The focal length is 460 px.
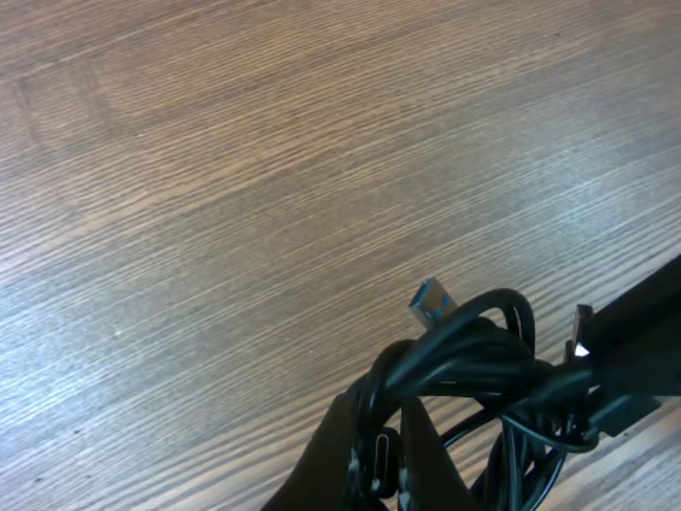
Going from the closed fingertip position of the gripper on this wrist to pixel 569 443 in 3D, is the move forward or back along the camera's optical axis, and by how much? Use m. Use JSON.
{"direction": "forward", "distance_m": 0.021}

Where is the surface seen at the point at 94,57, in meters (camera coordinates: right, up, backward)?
(-0.138, 0.111, -0.270)

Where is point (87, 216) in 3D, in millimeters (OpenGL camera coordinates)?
(-136, 21, -260)

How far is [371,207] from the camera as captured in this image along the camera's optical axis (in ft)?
0.908

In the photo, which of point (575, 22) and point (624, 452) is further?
point (575, 22)

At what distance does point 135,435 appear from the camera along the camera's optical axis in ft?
0.822

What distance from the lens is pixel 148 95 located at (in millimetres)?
271

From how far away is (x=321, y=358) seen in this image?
26.4 cm

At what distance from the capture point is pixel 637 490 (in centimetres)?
27.8

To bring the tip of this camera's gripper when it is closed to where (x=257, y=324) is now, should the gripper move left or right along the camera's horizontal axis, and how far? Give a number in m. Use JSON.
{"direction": "left", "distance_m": 0.053}

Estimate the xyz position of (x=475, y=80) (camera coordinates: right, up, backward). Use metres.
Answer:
(0.089, 0.115, -0.294)

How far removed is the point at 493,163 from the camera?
0.946ft

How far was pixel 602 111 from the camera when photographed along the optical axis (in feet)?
0.989

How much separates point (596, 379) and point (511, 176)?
20.5cm

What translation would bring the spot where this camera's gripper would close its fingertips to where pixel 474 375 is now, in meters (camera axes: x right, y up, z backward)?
(0.026, 0.004, -0.019)

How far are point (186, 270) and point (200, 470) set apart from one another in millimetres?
108

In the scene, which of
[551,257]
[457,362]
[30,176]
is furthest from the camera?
[551,257]

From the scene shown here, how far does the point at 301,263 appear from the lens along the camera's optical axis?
0.269 m

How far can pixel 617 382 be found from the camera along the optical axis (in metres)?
0.105

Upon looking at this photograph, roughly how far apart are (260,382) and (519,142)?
219 millimetres

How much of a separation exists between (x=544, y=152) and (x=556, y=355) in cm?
13.2

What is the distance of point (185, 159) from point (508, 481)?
230 millimetres

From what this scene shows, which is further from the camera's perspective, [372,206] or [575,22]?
[575,22]

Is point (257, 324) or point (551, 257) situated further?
point (551, 257)

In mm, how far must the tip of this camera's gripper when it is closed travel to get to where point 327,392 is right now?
174

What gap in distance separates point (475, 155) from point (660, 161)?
0.455ft

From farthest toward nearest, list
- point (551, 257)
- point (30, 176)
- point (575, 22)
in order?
point (575, 22), point (551, 257), point (30, 176)
